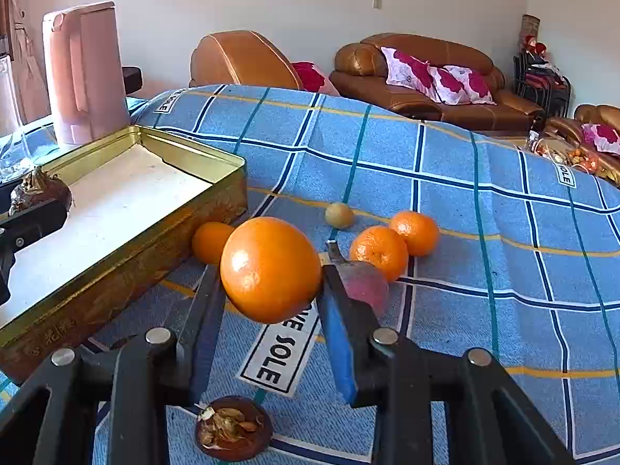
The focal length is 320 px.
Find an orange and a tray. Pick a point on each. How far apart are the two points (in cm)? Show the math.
Orange: pixel (268, 261), depth ≈ 9.9 cm
Tray: pixel (102, 290), depth ≈ 19.0 cm
Difference across the image ≈ 12.1 cm
Depth difference = 19.0 − 9.9 = 9.1 cm
Distance = √(difference across the image² + depth difference²) = √(12.1² + 9.1²) = 15.1 cm
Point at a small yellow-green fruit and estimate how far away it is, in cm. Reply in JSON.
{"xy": [338, 214], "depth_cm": 29.5}
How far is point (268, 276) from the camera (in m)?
0.097
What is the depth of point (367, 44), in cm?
239.6
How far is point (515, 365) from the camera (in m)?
0.155
